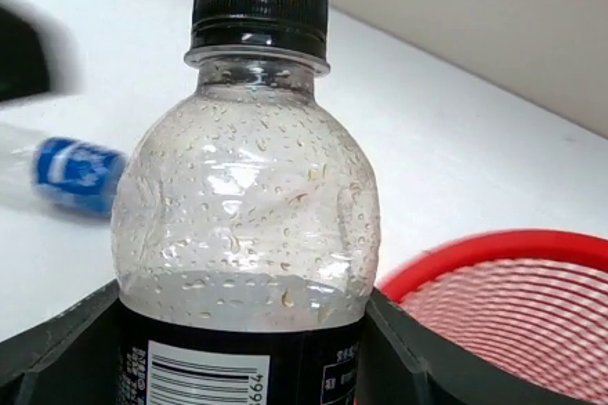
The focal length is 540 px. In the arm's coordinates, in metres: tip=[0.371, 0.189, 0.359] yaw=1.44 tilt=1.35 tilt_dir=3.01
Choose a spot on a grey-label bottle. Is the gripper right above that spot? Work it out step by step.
Grey-label bottle: pixel (239, 313)
Where the gripper would land: (242, 296)
Gap right in the image ≈ 0.001 m
Gap up in the image ≈ -0.017 m
Image right, in the arm's axes = (cos(yaw), sin(yaw)) = (cos(1.44), sin(1.44)) = (0.130, 0.991)
Image up, in the arm's axes = (-sin(yaw), cos(yaw)) = (-0.991, 0.130)
Move = gap right × image right + gap up × image up = 0.001 × (0.130, 0.991) + (-0.017) × (-0.991, 0.130) = (0.017, -0.001) m
Target = tip + move = (0.371, 0.189) + (0.017, -0.001) = (0.388, 0.188) m
Length of the move = √(0.017² + (-0.001)²) = 0.017 m
Lined up (within 0.02 m)? 0.017 < 0.02, so yes
